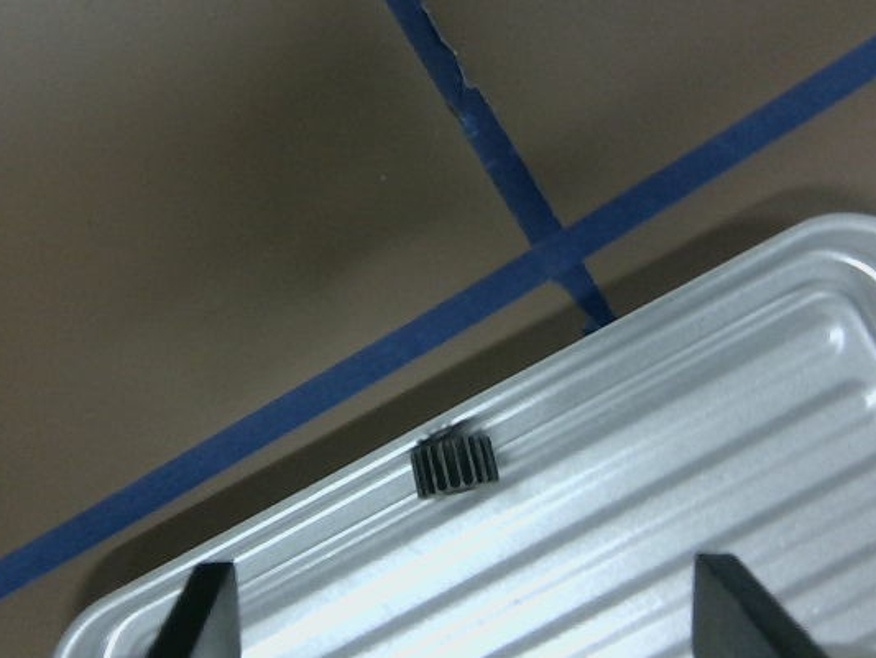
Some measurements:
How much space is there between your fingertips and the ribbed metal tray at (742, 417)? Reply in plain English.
It measures 9.5 cm.

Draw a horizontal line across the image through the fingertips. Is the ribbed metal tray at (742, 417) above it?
Yes.

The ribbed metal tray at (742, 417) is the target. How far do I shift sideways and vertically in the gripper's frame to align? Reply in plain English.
Move the gripper 7.9 cm right and 2.2 cm up.

